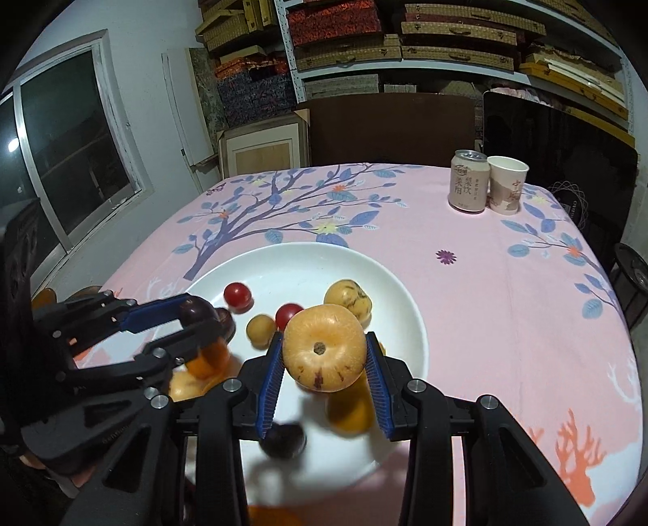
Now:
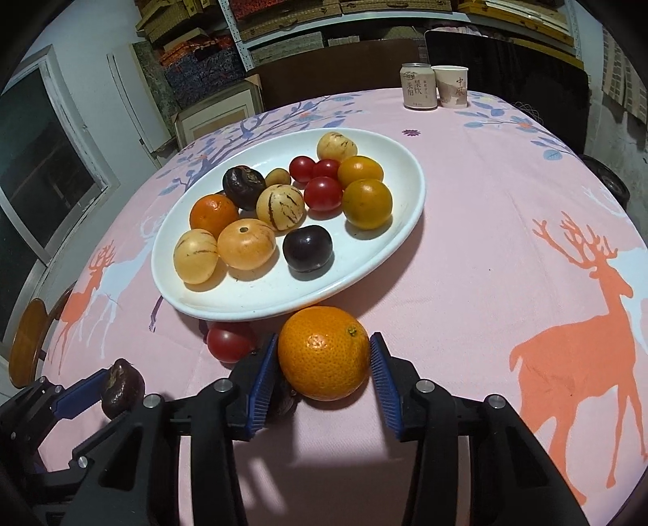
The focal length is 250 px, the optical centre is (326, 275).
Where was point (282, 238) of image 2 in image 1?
hidden
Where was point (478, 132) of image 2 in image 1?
[520, 264]
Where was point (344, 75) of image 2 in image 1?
[394, 126]
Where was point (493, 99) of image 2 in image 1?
[546, 200]
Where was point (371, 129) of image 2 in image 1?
[402, 240]
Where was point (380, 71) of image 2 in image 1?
[432, 128]
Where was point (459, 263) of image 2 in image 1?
hidden
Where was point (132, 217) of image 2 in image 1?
[144, 266]
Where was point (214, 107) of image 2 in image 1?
[260, 134]
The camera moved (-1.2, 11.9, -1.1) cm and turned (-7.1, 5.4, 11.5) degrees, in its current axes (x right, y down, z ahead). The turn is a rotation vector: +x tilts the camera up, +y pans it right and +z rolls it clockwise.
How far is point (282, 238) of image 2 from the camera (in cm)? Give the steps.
Same point in image 1: hidden, so can't triangulate
Estimated depth ≈ 20.3 cm
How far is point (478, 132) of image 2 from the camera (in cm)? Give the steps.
Same point in image 1: (520, 264)
Lens distortion: too large to triangulate
Estimated depth ≈ 26.8 cm
